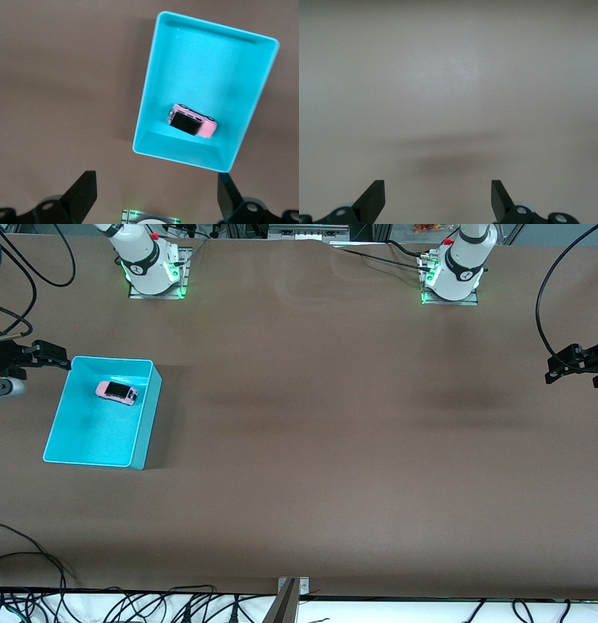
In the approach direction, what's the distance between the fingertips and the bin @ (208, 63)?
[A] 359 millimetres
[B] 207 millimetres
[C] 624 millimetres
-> A
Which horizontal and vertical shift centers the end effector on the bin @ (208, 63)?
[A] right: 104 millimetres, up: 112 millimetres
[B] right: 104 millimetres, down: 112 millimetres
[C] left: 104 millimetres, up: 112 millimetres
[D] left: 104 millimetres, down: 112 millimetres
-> A
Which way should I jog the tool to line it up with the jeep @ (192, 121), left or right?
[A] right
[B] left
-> A
